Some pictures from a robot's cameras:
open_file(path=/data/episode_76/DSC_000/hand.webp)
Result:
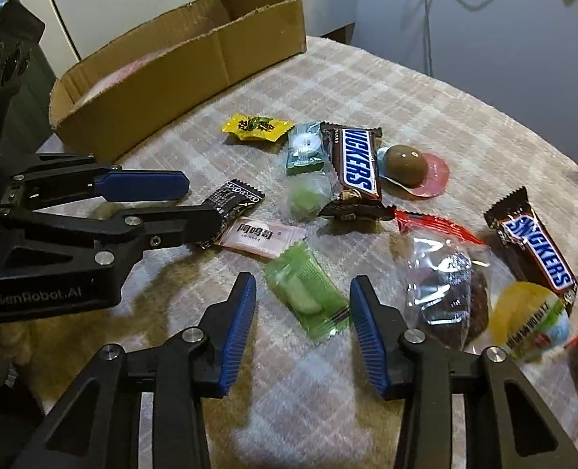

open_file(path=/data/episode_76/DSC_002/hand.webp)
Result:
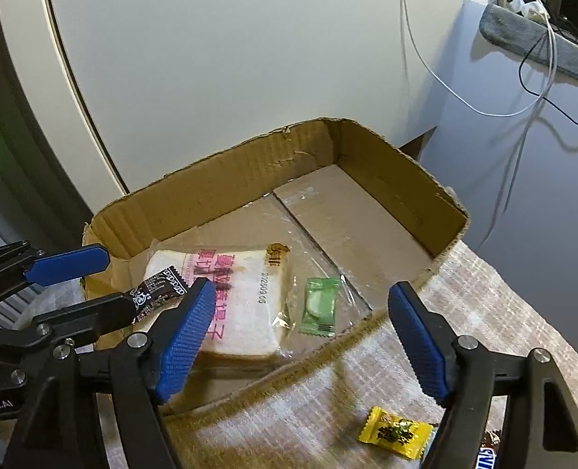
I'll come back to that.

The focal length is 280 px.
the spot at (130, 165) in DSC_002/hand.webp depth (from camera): 23.3 cm
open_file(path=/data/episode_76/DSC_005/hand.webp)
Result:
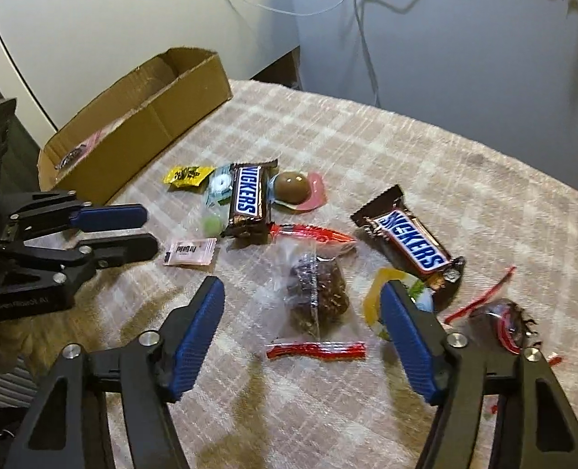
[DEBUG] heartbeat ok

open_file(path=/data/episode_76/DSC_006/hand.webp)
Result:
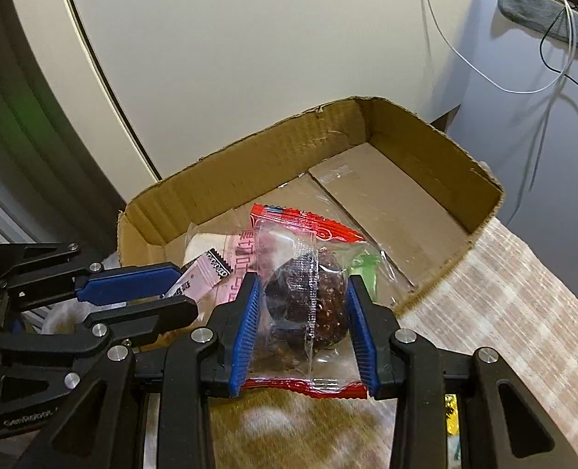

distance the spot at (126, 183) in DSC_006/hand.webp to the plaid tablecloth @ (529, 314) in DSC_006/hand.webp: 36.8 cm
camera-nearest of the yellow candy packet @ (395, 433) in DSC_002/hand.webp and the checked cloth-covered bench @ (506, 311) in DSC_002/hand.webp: the yellow candy packet
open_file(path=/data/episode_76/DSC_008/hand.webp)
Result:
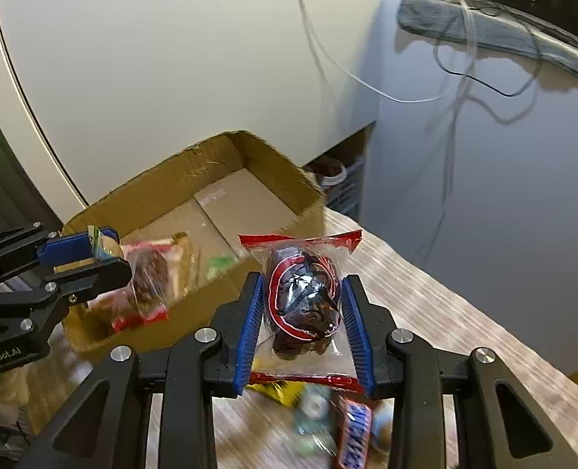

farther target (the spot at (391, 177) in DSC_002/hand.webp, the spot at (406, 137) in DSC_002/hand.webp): the spot at (406, 137) in DSC_002/hand.webp
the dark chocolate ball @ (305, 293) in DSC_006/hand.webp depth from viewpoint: 10.0 cm
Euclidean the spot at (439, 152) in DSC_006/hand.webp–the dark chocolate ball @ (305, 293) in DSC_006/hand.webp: 18.3 cm
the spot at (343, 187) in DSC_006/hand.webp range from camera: 25.6 cm
